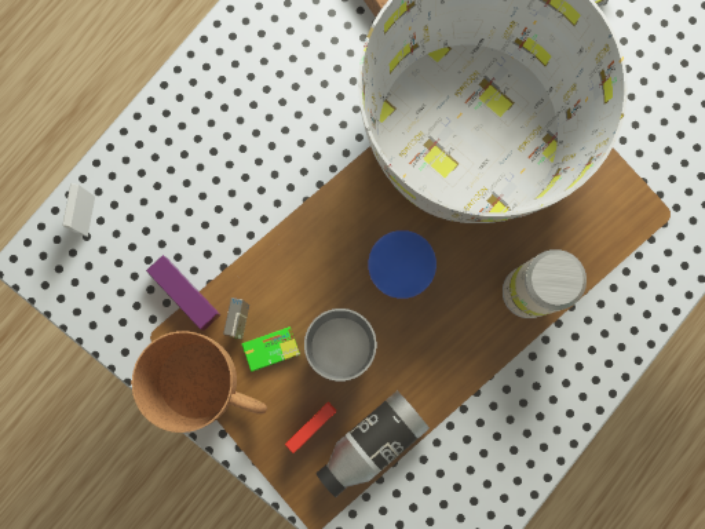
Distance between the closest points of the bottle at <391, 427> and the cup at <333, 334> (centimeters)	4 centimetres
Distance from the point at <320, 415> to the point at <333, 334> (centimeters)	9 centimetres
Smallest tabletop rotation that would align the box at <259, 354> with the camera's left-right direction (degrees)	19 deg
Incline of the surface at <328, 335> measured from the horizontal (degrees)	0 deg
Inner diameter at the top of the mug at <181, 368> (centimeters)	9 centimetres
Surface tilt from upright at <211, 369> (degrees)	90 deg
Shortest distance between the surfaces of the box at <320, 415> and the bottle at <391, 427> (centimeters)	2 centimetres
